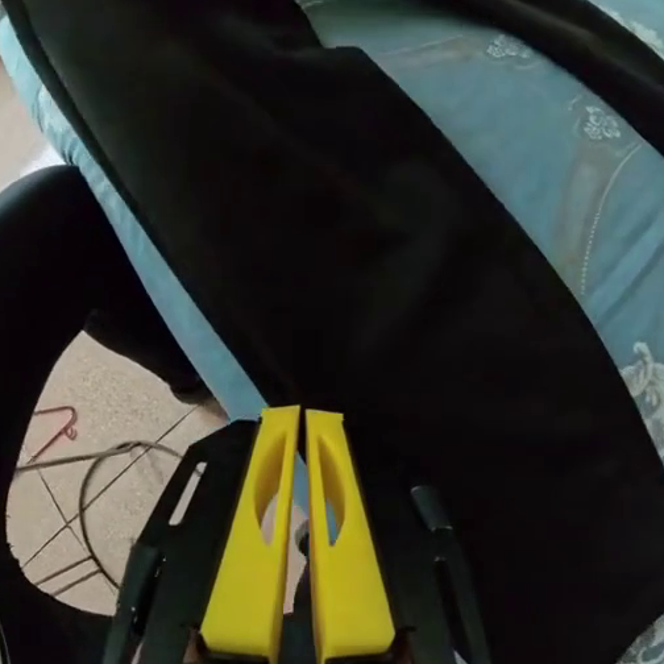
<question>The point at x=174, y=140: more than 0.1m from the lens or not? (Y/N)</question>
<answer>Y</answer>
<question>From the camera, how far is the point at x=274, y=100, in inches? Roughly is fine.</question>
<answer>9in</answer>
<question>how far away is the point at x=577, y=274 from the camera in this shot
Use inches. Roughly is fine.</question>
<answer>9in</answer>
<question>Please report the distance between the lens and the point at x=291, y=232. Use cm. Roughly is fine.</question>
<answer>22cm</answer>
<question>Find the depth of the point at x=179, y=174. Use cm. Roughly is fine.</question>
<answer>22cm</answer>
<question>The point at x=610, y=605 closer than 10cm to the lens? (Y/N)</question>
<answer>N</answer>
